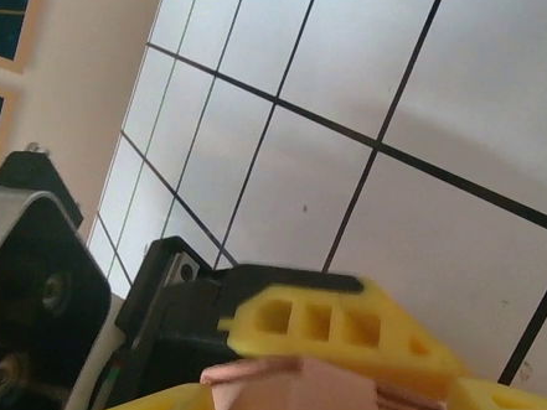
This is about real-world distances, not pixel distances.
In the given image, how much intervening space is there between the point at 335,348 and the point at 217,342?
0.03 metres

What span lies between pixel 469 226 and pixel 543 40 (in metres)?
0.07

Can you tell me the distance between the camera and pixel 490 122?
0.17m

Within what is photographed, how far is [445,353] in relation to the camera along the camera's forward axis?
0.12 metres

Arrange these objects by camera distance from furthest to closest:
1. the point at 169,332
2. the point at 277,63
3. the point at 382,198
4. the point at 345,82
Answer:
1. the point at 277,63
2. the point at 345,82
3. the point at 382,198
4. the point at 169,332

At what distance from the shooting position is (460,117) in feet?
0.60

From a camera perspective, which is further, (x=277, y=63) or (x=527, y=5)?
(x=277, y=63)

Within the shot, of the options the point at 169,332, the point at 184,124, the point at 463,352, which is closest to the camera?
the point at 169,332

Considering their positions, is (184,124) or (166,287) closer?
(166,287)

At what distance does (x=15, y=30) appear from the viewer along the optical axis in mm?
557

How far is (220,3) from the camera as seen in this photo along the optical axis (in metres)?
0.40

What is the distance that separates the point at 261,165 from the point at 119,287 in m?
0.25

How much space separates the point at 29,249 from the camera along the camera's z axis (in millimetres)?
99

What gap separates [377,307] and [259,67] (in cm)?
23.4

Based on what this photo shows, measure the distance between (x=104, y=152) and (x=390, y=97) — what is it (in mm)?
475

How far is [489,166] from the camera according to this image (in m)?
0.17

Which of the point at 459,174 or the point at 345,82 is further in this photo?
the point at 345,82

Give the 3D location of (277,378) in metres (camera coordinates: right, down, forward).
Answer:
(0.001, 0.034, 0.096)

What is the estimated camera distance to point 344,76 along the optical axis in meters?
0.25

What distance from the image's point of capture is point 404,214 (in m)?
0.20

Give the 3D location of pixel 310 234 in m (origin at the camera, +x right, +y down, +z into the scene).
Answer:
(0.019, 0.015, 0.247)

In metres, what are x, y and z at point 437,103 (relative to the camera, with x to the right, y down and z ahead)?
(0.066, -0.041, 0.194)

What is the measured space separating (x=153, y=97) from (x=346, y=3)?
0.28 m
